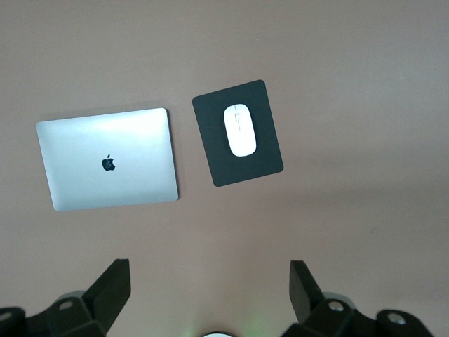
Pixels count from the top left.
Where does the mouse located at x=240, y=135 sit laterally compared with the fingertips?
A: 4.0 centimetres to the left
B: 4.0 centimetres to the right
B

how far forward along the approach axis is the mouse located at x=240, y=135 relative to the finger tips
A: 43.0 centimetres
B: 78.9 centimetres
A

